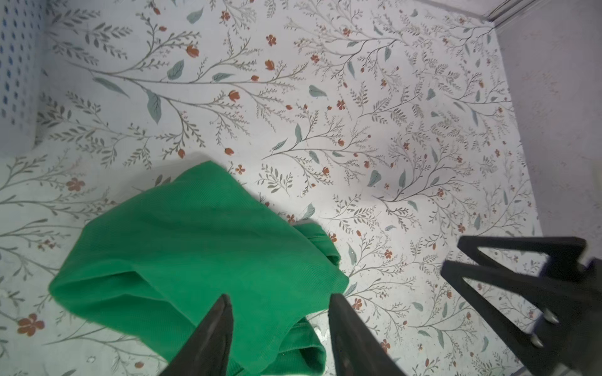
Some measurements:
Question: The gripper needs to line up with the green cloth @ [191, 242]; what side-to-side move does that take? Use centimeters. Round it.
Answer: left 9 cm

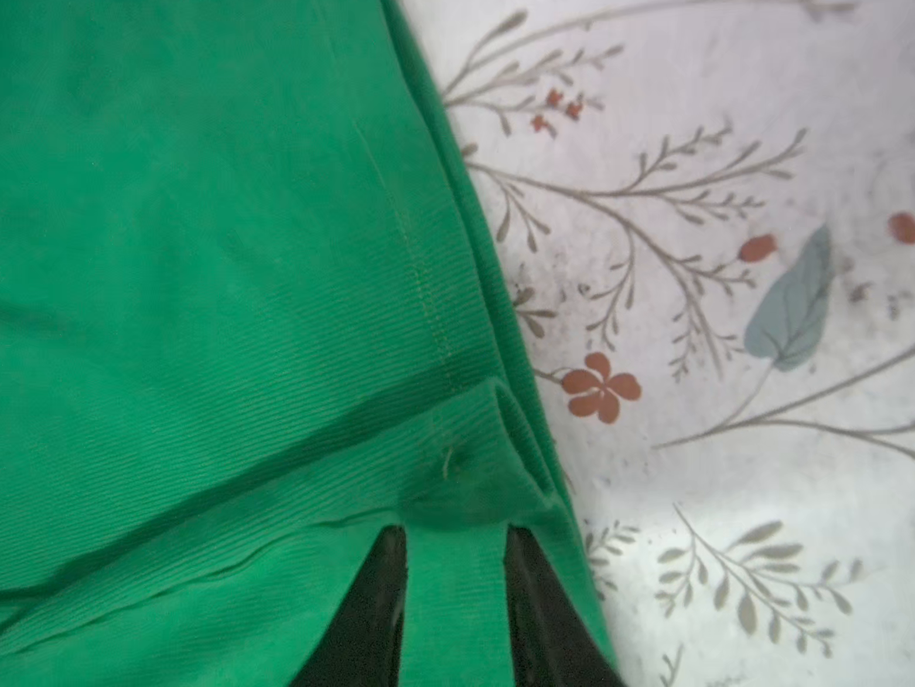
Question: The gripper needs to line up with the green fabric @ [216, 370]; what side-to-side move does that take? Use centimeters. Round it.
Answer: left 7 cm

